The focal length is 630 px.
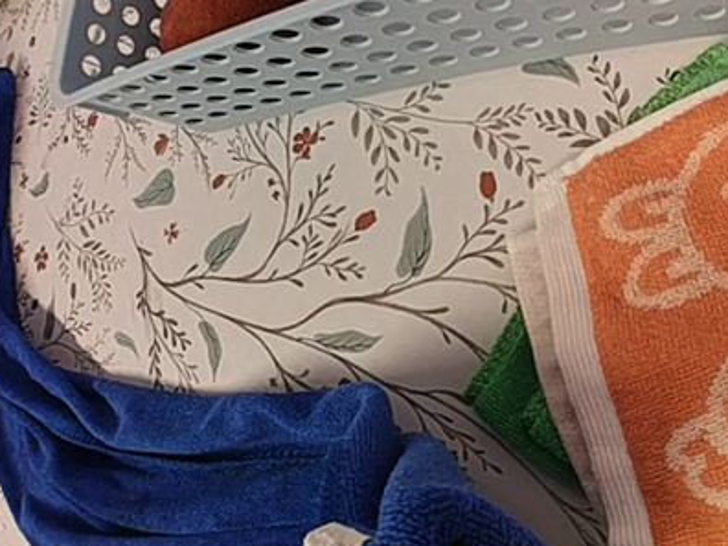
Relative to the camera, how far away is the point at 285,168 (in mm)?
261

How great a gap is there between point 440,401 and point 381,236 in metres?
0.065

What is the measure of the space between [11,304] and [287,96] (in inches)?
10.42

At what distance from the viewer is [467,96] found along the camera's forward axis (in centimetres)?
22.0

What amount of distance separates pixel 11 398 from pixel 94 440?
0.077m

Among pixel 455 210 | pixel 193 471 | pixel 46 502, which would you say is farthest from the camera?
pixel 46 502

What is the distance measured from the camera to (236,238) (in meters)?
0.273

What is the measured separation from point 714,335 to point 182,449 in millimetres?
215

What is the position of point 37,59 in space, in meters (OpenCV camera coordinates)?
(-0.247, -0.156, 0.409)

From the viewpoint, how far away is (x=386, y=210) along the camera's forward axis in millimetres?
233

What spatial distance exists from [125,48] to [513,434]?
22.4cm

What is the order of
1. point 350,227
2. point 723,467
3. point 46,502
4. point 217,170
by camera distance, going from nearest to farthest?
point 723,467 → point 350,227 → point 217,170 → point 46,502

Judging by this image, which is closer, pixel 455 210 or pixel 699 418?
pixel 699 418

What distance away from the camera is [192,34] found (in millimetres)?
220

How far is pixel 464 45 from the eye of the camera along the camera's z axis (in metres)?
0.186

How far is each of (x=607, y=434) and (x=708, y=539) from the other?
0.127ft

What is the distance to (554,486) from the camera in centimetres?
19.0

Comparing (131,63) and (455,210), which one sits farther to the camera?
(131,63)

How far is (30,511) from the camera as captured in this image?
0.326 metres

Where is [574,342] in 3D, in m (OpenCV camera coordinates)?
(0.057, 0.019, 0.162)

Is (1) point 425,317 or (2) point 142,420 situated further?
(2) point 142,420

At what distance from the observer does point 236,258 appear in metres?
0.272

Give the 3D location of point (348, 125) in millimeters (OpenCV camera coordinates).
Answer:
(-7, -59, 247)
